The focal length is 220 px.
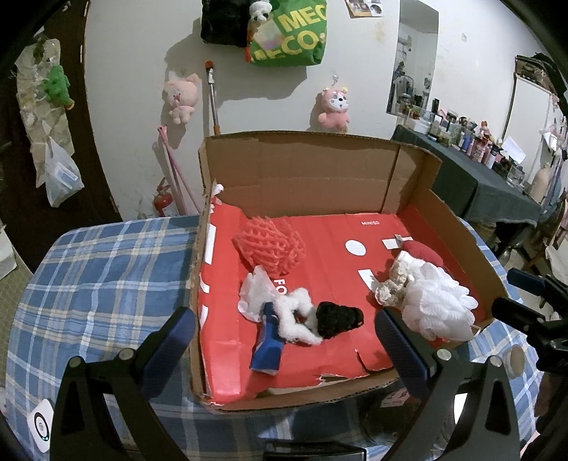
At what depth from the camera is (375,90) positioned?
877 millimetres

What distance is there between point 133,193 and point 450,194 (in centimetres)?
176.4

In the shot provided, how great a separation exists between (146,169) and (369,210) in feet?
4.166

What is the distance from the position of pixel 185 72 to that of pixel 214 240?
105.0 cm

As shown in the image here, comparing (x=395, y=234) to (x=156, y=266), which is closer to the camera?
(x=156, y=266)

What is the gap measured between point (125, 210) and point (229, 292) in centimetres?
149.4

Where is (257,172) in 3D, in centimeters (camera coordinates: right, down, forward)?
(-3.6, -9.9, 28.1)

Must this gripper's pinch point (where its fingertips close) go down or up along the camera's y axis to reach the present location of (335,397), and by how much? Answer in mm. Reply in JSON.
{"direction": "down", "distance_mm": 81}

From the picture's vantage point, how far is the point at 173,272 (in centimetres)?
25.5

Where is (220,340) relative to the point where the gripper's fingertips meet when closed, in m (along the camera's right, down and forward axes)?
(-0.058, 0.051, 0.047)

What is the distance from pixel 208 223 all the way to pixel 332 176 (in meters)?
0.188

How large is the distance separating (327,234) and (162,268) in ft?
0.786

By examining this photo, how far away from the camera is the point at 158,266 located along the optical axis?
259 mm

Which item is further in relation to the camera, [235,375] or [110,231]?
[110,231]

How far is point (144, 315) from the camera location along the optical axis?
0.681 ft

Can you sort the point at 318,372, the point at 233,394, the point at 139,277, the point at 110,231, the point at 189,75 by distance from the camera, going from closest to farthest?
1. the point at 233,394
2. the point at 318,372
3. the point at 139,277
4. the point at 110,231
5. the point at 189,75

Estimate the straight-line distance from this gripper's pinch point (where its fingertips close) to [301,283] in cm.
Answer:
12.6

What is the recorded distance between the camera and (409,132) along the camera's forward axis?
93.0 centimetres

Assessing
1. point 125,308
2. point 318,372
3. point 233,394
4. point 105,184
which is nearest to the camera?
point 233,394

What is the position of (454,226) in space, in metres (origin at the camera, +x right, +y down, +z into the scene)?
(0.261, -0.031, 0.258)

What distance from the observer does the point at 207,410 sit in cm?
14.6

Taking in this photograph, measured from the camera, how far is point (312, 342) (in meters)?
0.190

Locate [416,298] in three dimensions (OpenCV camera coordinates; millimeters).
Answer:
(131, 52, 183)

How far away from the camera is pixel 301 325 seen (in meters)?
0.198

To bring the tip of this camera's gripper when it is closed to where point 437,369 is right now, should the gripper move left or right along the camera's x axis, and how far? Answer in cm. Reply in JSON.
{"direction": "right", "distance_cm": 5.7}

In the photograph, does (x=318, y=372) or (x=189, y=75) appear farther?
(x=189, y=75)

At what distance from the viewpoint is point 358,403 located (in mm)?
157
